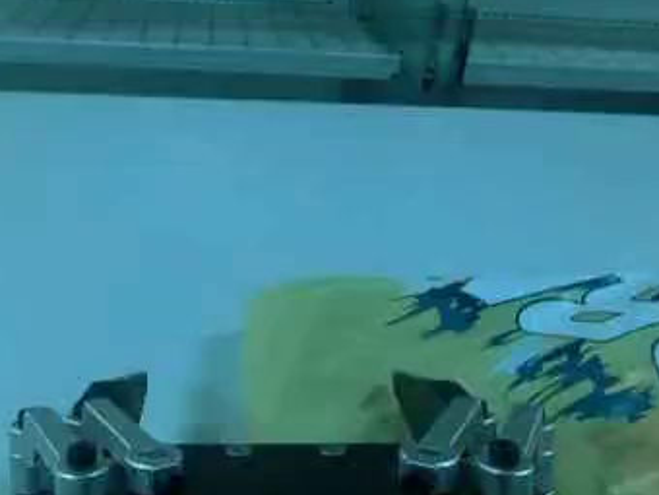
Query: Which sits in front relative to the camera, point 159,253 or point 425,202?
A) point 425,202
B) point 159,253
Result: B)
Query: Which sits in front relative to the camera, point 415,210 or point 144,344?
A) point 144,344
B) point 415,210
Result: A)
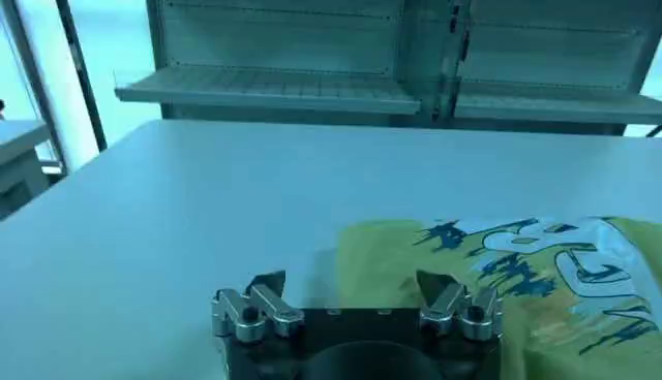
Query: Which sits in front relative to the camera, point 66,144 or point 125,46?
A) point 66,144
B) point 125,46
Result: B)
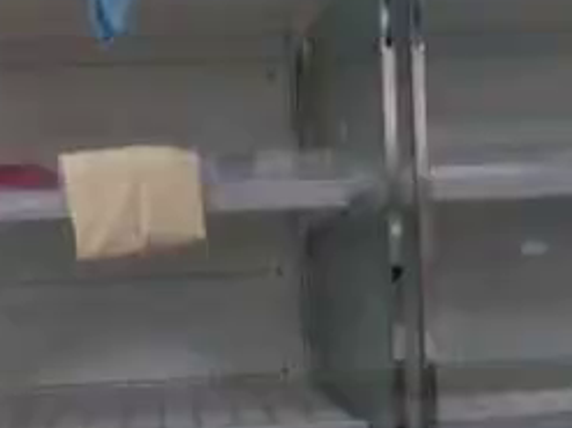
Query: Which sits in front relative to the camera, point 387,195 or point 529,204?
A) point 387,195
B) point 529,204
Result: A)
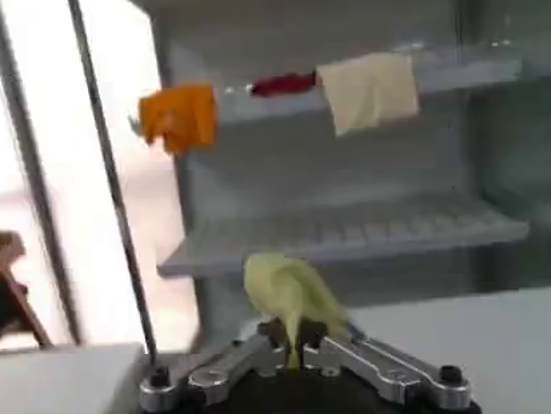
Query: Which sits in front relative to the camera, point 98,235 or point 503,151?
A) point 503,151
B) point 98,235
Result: A)
